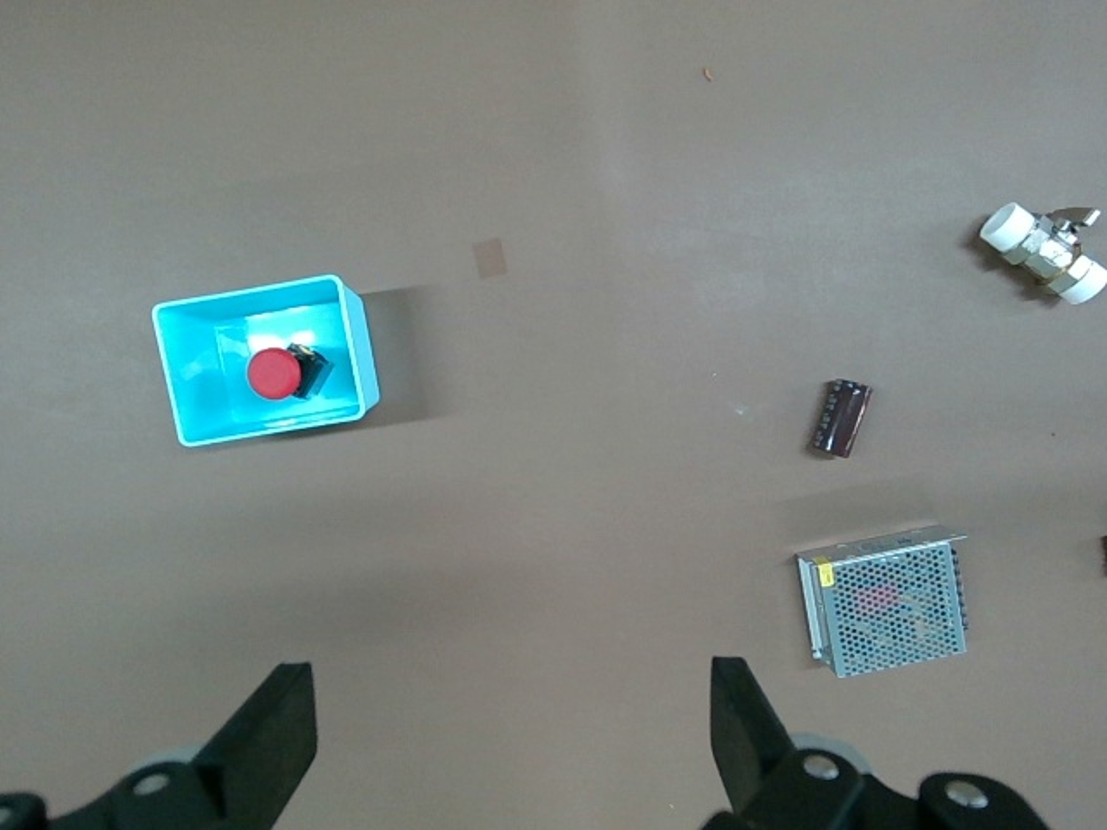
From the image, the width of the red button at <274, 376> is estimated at 3.8 cm.
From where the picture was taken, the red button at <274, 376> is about 48.7 cm away.
